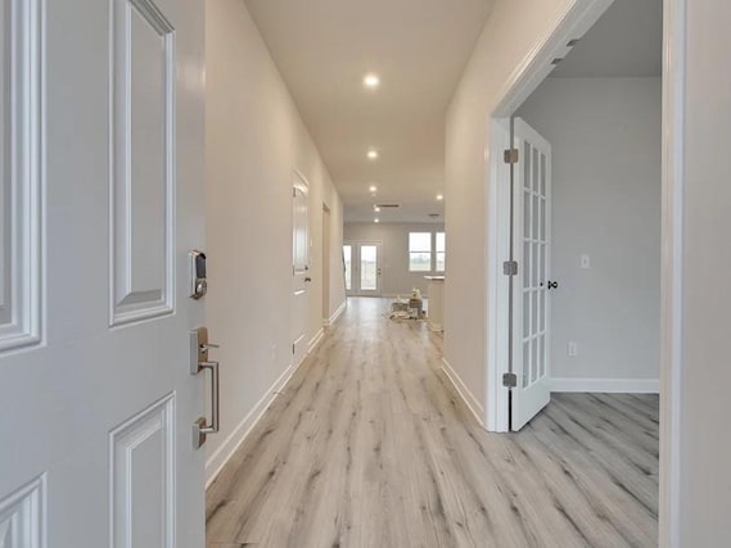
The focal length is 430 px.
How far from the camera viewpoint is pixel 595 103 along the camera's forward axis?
3.55 metres

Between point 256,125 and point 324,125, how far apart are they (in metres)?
2.07

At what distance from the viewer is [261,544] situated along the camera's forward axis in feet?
5.17

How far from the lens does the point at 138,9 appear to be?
0.69 m

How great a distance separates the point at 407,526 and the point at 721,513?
1.09 metres

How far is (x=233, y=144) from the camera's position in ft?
7.82

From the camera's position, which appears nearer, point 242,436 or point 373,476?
point 373,476

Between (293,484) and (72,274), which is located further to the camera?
(293,484)

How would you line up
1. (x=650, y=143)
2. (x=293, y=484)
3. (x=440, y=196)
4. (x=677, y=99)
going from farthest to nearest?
(x=440, y=196)
(x=650, y=143)
(x=293, y=484)
(x=677, y=99)

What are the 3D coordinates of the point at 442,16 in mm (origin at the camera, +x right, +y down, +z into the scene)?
(488, -1640, 2724)

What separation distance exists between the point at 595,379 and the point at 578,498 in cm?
192

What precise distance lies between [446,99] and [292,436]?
10.7ft

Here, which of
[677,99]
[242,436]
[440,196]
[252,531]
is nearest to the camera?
[677,99]

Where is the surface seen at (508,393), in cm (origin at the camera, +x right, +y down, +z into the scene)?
(89, 75, 269)

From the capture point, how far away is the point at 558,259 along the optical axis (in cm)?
356

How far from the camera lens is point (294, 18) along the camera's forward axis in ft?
9.06

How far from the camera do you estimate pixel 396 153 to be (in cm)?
591

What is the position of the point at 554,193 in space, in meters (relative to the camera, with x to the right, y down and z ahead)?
(1.56, -0.67, 3.56)

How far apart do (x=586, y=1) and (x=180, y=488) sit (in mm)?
1919

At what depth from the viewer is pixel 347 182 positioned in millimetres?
8005

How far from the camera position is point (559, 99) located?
11.7ft

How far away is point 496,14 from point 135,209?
104 inches

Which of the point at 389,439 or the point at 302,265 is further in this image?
the point at 302,265
